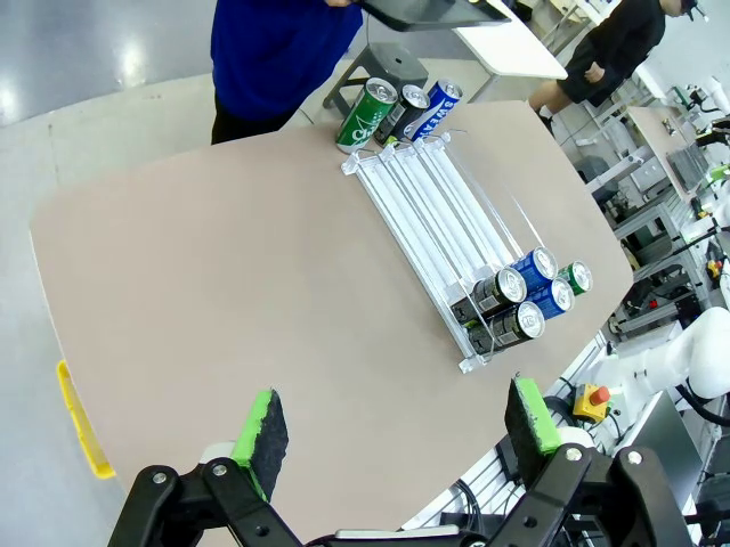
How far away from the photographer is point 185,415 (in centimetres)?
42.3

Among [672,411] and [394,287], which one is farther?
[672,411]

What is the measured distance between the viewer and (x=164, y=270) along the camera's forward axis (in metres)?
0.473

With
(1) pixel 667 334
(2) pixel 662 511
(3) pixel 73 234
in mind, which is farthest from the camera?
(1) pixel 667 334

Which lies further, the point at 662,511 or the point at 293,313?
the point at 293,313

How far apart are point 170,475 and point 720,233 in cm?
275.0

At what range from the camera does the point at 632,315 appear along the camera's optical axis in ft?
7.208

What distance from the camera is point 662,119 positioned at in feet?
6.856

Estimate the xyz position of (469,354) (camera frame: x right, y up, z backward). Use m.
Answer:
(0.162, -0.117, -0.616)

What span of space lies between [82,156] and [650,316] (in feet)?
9.946

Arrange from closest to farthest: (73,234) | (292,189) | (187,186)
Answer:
(73,234), (187,186), (292,189)

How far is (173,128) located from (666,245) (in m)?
2.824

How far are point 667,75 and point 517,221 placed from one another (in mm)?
3611

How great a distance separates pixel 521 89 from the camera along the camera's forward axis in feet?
10.034

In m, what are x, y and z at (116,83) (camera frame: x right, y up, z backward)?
(-1.129, 0.891, -1.496)

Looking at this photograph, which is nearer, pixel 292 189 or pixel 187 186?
pixel 187 186

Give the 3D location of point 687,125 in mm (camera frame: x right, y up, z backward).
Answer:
(2738, 1299, -2552)

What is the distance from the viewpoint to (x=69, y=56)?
142.7cm

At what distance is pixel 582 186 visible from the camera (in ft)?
3.300

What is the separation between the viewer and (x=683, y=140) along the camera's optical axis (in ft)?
7.303

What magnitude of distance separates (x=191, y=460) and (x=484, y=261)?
0.557 meters

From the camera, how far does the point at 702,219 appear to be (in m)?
1.944

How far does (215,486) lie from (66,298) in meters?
0.450
